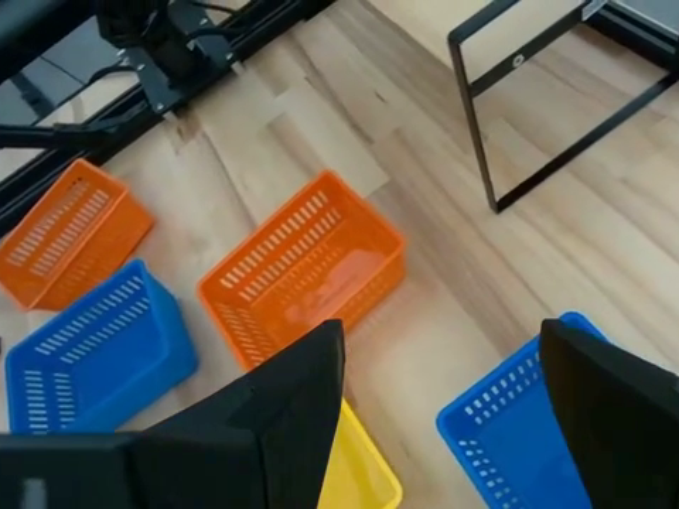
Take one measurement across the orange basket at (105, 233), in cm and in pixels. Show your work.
Actual size ≈ 15.9 cm
Edges: (18, 302), (123, 183)
Apparent size = √((123 - 18)² + (302 - 183)²) = 159 px
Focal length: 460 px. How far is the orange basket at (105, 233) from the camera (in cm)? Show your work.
Depth = focal length · actual size / apparent size = 460 · 15.9 / 159 = 46.0 cm
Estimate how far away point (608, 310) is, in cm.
33.6
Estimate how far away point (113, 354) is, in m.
0.450
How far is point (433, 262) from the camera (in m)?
0.395
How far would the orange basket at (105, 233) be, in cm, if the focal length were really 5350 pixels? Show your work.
Depth = focal length · actual size / apparent size = 5350 · 15.9 / 159 = 535.0 cm
